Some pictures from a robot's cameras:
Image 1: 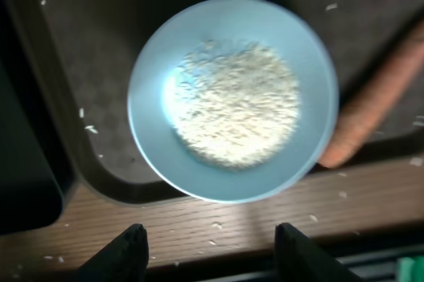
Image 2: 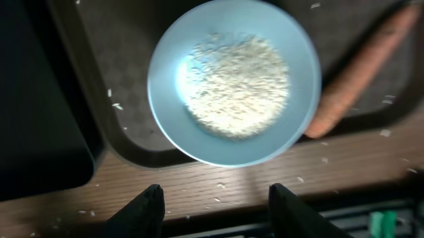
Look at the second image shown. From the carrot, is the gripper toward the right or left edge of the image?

left

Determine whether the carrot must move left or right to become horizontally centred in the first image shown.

left

